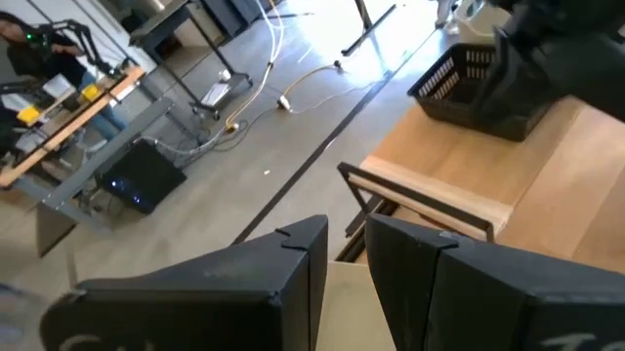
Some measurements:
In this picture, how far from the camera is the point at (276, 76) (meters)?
3.63
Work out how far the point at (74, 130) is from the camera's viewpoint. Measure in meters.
2.57
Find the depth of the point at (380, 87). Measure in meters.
2.60
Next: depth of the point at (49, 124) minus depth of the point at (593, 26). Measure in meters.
2.41
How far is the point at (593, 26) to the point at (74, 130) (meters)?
3.21
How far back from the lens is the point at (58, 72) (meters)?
2.55
